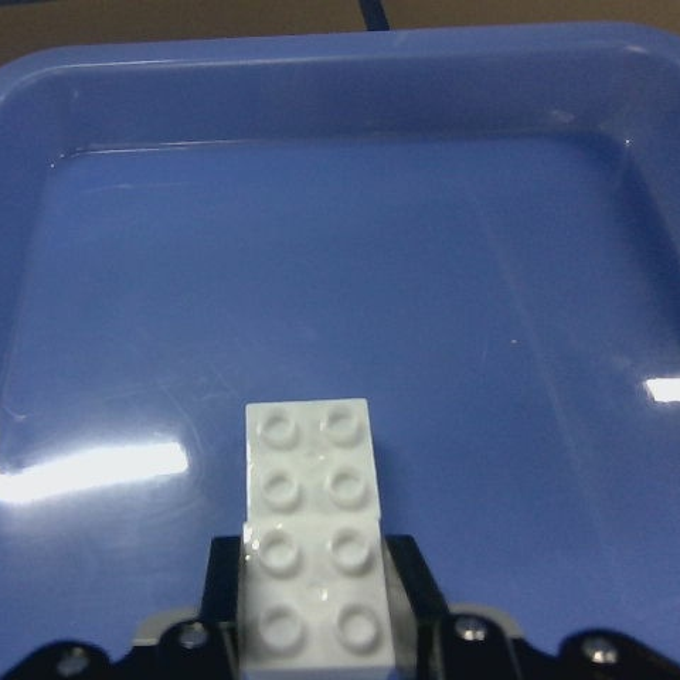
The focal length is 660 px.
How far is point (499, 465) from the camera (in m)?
0.183
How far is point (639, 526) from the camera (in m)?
0.173
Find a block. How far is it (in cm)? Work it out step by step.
Location: (316, 496)
Edge pixels: (242, 544), (382, 538)
Span in pixels = sqrt((382 - 242)^2 + (544 - 538)^2) = 140 px
Actual span ≈ 3.1 cm
Depth = focal length * actual span / span in pixels = 660 * 3.1 / 140 = 14.6 cm
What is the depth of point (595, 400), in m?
0.192
